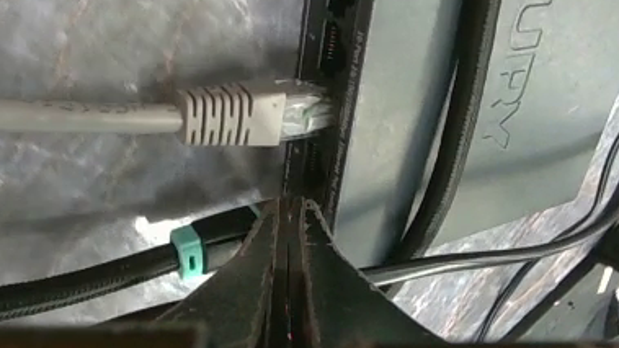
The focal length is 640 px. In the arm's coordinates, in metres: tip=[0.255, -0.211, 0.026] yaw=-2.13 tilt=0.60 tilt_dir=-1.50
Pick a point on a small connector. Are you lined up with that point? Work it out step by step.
Small connector: pixel (275, 111)
Spot straight below the gripper: (251, 171)
Offset right in the picture ≈ 0.000 m
Offset up in the picture ≈ 0.025 m
Picture right, in the arm's axes = (cos(yaw), sin(yaw)) = (cos(-2.13), sin(-2.13)) = (-0.531, -0.848)
Picture up, in the arm's axes = (-sin(yaw), cos(yaw)) = (0.848, -0.531)
Move = offset right × picture right + offset up × picture up = 0.000 × (-0.531, -0.848) + 0.025 × (0.848, -0.531) = (0.021, -0.013) m
Goal = tip + move = (0.255, -0.211) + (0.021, -0.013) = (0.276, -0.224) m
Distance to move = √(0.021² + (-0.013)²) = 0.025 m
Lined up (within 0.02 m)? 0.025 ≥ 0.02, so no
